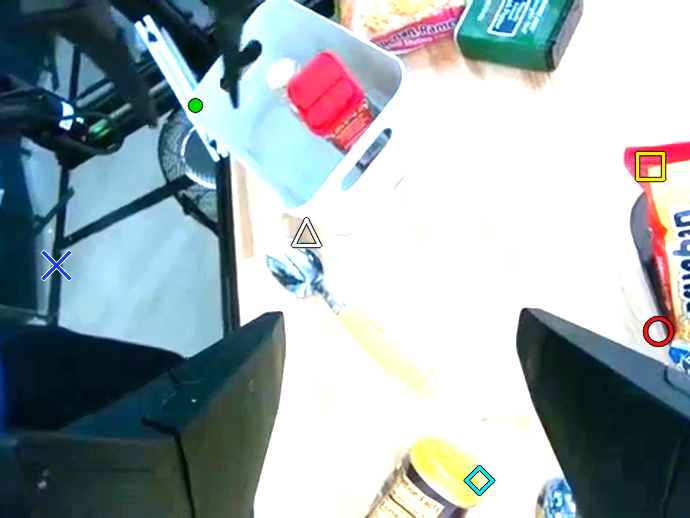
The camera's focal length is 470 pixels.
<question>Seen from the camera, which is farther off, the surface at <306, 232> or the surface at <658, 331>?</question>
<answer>surface at <306, 232></answer>
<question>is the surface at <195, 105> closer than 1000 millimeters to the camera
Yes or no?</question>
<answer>yes</answer>
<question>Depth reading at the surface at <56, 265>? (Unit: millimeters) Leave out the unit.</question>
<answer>2142</answer>
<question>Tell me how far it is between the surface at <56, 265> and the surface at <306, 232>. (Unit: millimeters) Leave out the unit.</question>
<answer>2120</answer>
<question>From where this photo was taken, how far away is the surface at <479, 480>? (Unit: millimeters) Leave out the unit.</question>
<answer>286</answer>
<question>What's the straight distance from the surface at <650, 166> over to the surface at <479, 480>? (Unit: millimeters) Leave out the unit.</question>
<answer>205</answer>
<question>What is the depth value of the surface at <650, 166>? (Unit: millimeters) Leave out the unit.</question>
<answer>202</answer>
